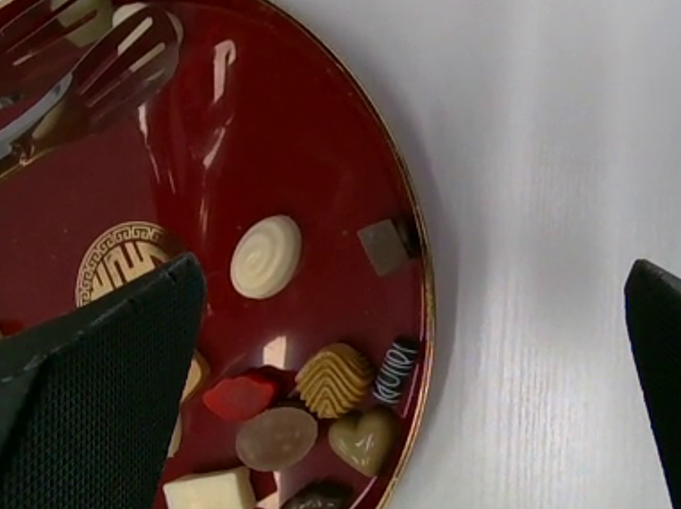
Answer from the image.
The off-center distance of the glossy plate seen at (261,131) from the gripper centerline is 7.1 cm to the left.
The chocolate seen at (320,504) sits 18.6 cm from the gripper's fingertips.
In the pointing direction, the distance still to close between the jaws and the glossy plate is 14.0 cm.
